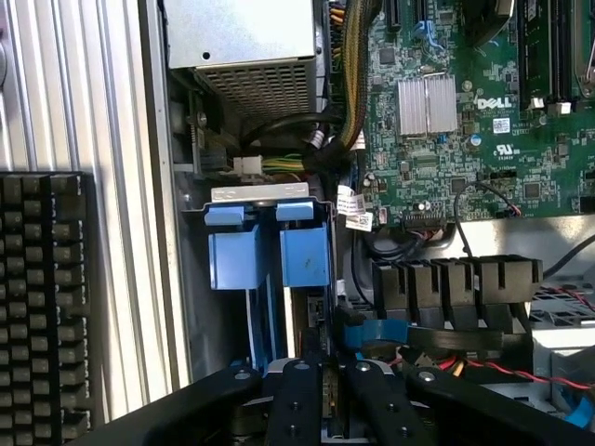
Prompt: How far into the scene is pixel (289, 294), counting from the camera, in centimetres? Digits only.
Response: 17.3

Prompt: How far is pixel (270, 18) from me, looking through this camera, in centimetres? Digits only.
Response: 15.2

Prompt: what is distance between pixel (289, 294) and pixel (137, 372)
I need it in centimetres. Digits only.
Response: 25.6

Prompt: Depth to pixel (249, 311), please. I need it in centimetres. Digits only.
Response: 19.6

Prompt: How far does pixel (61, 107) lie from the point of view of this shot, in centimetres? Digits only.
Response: 33.3

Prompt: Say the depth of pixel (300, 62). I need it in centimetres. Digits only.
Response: 15.6

